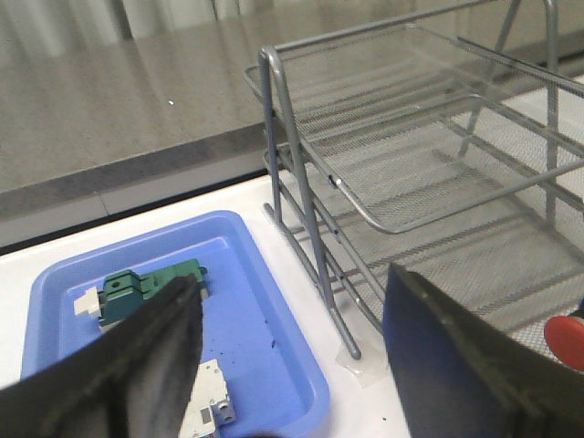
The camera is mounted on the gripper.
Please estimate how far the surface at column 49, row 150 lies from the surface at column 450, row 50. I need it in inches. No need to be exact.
It comes to 23 inches.
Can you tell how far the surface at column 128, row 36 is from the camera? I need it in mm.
1132 millimetres from the camera.
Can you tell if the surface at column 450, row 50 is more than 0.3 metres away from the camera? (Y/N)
Y.
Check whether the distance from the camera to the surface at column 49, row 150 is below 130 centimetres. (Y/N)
Y.
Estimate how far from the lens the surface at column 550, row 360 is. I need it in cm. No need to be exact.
Roughly 7 centimetres from the viewpoint.
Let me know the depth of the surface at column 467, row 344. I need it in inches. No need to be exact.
It's about 3 inches away.
